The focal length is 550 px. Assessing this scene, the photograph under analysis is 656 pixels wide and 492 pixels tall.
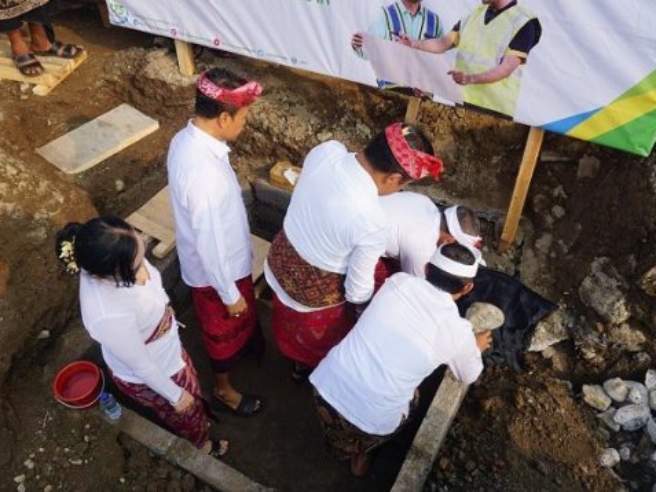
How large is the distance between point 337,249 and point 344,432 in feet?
3.95

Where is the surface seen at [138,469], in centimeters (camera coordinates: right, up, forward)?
(-119, -140, 348)

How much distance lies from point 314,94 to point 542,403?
11.5 feet

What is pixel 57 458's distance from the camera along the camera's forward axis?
135 inches

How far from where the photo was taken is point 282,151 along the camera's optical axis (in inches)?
215

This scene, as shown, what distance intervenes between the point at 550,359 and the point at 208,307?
2.65 m

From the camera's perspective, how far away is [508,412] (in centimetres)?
381

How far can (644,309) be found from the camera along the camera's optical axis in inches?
156

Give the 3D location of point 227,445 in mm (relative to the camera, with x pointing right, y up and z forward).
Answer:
(-746, -1487, 4112)

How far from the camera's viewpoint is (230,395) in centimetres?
427

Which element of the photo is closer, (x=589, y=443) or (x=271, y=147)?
(x=589, y=443)

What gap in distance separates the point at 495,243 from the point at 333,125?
188 cm

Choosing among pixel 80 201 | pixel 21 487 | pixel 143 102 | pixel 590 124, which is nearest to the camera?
pixel 21 487

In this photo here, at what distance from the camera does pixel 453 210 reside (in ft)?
11.5

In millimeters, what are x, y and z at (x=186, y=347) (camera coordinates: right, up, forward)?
(-1235, -881, 4827)

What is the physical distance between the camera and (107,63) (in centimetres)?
611

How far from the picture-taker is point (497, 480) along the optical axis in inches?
138

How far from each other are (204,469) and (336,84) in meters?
3.64

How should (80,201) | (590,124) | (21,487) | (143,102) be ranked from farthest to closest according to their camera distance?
(143,102)
(80,201)
(590,124)
(21,487)

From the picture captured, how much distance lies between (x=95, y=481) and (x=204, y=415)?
0.74 m

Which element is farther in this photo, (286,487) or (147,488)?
(286,487)

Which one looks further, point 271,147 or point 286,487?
point 271,147

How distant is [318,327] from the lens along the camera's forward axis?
3.63 meters
